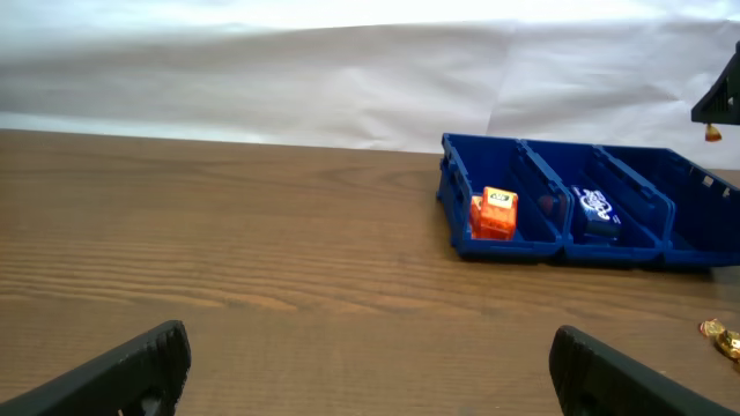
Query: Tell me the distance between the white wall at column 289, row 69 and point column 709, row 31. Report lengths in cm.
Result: about 59.4 centimeters
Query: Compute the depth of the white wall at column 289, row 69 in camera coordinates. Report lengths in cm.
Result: about 56.0 centimeters
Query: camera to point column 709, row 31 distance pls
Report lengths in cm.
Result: about 51.9 centimeters
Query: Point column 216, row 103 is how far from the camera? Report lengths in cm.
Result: about 58.9 centimeters
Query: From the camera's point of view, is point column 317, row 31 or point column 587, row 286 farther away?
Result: point column 317, row 31
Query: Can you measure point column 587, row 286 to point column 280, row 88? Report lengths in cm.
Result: about 48.3 centimeters
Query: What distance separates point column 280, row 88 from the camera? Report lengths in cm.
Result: about 57.4 centimeters
